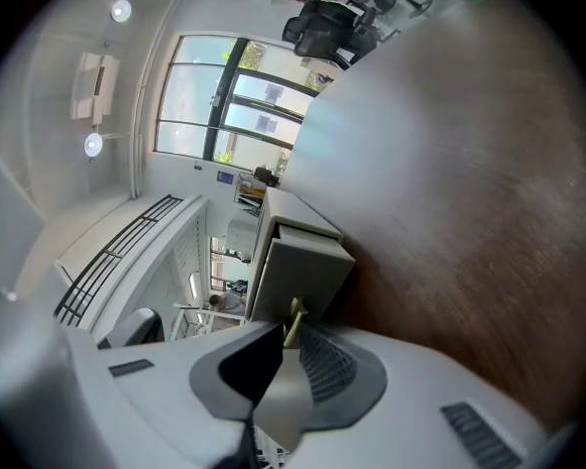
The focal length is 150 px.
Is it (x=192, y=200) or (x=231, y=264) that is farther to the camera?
(x=231, y=264)

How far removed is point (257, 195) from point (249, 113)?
223.4cm

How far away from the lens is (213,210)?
424.3 centimetres

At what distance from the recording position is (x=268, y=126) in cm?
353.1

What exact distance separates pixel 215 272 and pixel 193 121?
17.866ft

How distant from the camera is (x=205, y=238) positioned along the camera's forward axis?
4685 millimetres

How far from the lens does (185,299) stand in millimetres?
3689

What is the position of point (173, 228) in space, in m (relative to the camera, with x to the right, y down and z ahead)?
(-2.451, -0.157, 2.594)

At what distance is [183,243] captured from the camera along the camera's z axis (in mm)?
3576

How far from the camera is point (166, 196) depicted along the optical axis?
3.60 meters

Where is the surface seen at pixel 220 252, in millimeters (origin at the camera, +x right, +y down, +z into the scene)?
(-2750, 655, 5335)

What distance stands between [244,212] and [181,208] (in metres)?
1.77

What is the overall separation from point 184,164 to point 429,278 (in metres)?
4.96

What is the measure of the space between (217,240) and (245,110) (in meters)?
4.19

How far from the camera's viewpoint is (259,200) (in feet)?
12.57

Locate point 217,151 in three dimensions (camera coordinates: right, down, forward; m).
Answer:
(-2.071, -2.339, 3.654)

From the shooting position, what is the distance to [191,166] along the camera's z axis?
11.475ft

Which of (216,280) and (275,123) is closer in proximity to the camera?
(275,123)

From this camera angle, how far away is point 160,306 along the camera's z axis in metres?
2.45

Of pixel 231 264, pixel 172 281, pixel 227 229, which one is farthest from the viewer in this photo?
pixel 231 264

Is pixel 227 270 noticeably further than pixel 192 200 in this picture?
Yes

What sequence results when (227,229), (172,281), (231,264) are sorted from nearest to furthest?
(172,281)
(227,229)
(231,264)

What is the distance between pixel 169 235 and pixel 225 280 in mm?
4226
